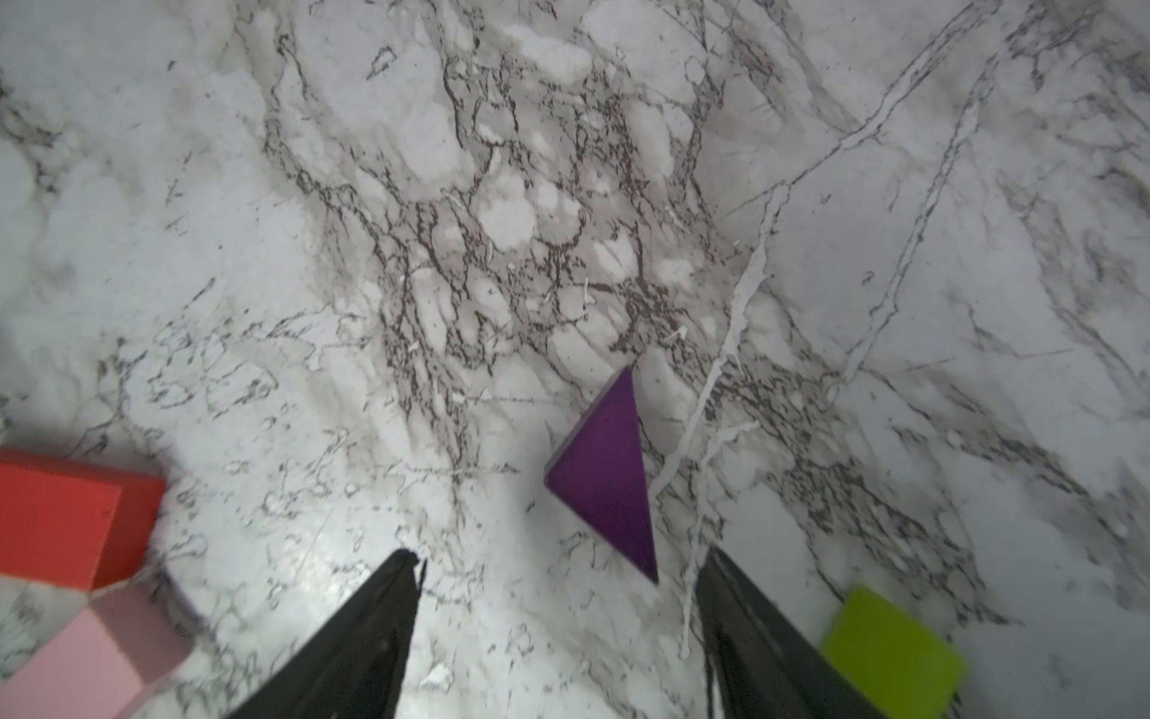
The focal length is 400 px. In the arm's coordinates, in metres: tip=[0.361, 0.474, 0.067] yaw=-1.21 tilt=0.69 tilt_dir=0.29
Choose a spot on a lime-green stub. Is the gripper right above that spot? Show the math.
Lime-green stub: at (889, 653)
Spot straight below the gripper: (558, 541)
Gap right in the image ≈ 0.100 m
Gap up in the image ≈ -0.027 m
Image right, in the arm's axes = (cos(yaw), sin(yaw)) = (cos(-1.21), sin(-1.21)) = (0.353, -0.936)
Image up, in the arm's axes = (-sin(yaw), cos(yaw)) = (0.936, 0.353)
Move = gap right × image right + gap up × image up = 0.100 × (0.353, -0.936) + (-0.027) × (0.936, 0.353) = (0.010, -0.103) m
Target = tip + move = (0.361, 0.474) + (0.010, -0.103) = (0.371, 0.371) m
Distance to move = √(0.010² + (-0.103)²) = 0.103 m
Lined up (within 0.02 m)? 0.103 ≥ 0.02, so no
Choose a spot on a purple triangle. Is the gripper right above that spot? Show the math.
Purple triangle: at (607, 480)
Spot straight below the gripper: (558, 541)
Gap right in the image ≈ 0.013 m
Gap up in the image ≈ 0.021 m
Image right, in the arm's axes = (cos(yaw), sin(yaw)) = (cos(-1.21), sin(-1.21)) = (0.353, -0.936)
Image up, in the arm's axes = (-sin(yaw), cos(yaw)) = (0.936, 0.353)
Move = gap right × image right + gap up × image up = 0.013 × (0.353, -0.936) + 0.021 × (0.936, 0.353) = (0.024, -0.005) m
Target = tip + move = (0.361, 0.474) + (0.024, -0.005) = (0.385, 0.469) m
Distance to move = √(0.024² + (-0.005)²) = 0.025 m
Lined up (within 0.02 m)? 0.025 ≥ 0.02, so no
